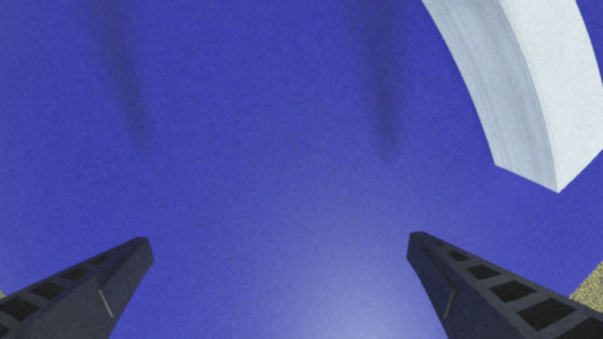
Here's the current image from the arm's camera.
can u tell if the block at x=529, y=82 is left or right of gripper right
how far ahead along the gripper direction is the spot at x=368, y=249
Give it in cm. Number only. 2.4
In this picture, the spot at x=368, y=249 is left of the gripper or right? right
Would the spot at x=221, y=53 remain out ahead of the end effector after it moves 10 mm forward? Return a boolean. true
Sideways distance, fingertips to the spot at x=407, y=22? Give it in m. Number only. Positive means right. 0.053
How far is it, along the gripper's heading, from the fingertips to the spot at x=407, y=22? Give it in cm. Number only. 2.3
